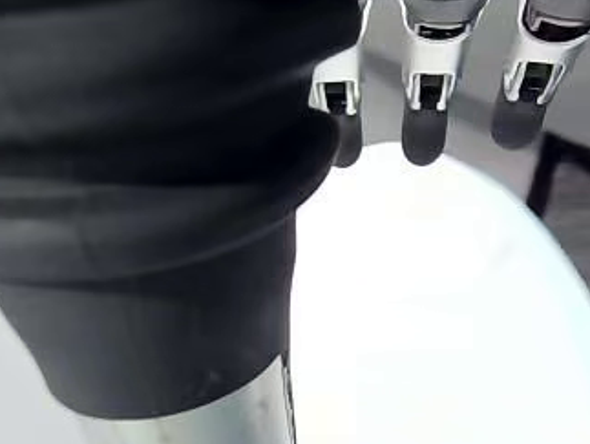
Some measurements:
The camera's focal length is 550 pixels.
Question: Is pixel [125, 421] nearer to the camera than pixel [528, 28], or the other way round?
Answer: pixel [125, 421]

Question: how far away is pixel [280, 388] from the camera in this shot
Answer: 7.0 cm

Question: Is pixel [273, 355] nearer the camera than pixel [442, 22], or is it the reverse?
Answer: pixel [273, 355]

